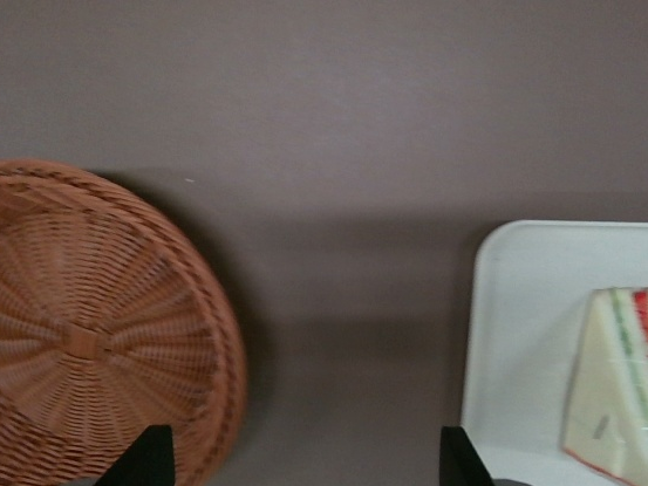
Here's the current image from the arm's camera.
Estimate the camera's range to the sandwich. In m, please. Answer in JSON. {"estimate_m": 0.305}
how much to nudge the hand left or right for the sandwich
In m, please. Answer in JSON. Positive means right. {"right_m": 0.209}
